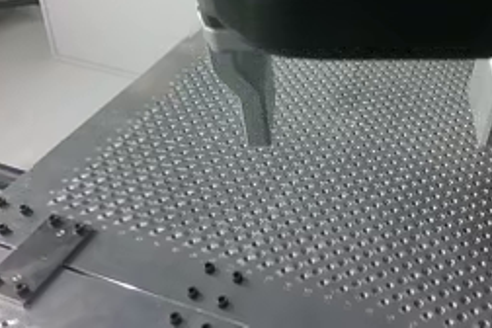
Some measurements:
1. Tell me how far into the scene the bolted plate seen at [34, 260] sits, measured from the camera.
56.0 centimetres.
